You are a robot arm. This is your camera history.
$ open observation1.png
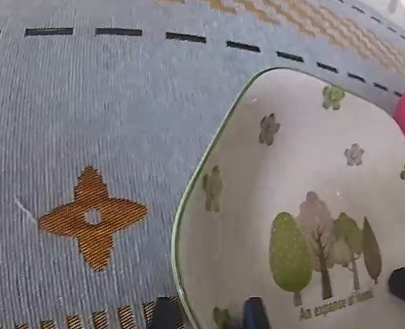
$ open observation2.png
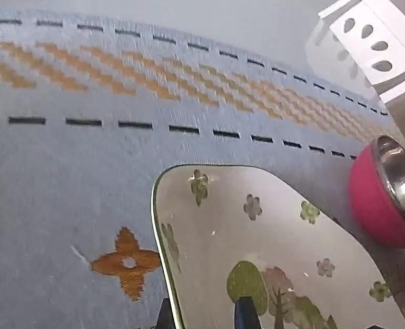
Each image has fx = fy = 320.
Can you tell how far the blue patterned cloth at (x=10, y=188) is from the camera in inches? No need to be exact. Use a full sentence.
Relative to the camera, the blue patterned cloth at (x=10, y=188) sits at a depth of 6 inches.
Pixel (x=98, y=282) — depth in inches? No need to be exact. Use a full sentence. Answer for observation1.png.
Pixel (x=98, y=282) is at a depth of 5 inches.
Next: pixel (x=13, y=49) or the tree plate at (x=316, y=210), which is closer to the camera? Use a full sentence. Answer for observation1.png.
Pixel (x=13, y=49) and the tree plate at (x=316, y=210) differ in depth, and the closer of them is pixel (x=13, y=49).
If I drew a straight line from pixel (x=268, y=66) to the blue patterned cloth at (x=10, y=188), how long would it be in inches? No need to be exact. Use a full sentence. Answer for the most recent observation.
Pixel (x=268, y=66) and the blue patterned cloth at (x=10, y=188) are 13 inches apart.
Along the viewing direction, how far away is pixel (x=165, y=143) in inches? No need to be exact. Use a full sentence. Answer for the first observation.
From where the picture was taken, pixel (x=165, y=143) is about 6 inches away.
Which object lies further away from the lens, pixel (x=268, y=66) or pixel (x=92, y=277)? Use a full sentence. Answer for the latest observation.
Of pixel (x=268, y=66) and pixel (x=92, y=277), the one farther from the camera is pixel (x=268, y=66).
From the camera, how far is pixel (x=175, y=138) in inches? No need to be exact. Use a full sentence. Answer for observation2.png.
Along the camera's viewing axis, pixel (x=175, y=138) is 10 inches out.
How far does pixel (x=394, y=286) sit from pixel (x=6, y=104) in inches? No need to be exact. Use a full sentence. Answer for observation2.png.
distance from pixel (x=6, y=104) to pixel (x=394, y=286) is roughly 15 inches
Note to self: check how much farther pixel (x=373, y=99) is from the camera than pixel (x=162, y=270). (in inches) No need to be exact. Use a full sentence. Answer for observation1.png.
The extra depth of pixel (x=373, y=99) over pixel (x=162, y=270) is 5 inches.
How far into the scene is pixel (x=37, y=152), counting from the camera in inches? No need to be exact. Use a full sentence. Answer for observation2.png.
Pixel (x=37, y=152) is at a depth of 7 inches.
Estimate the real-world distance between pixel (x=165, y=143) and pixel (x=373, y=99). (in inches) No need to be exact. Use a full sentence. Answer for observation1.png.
Pixel (x=165, y=143) and pixel (x=373, y=99) are 8 inches apart.
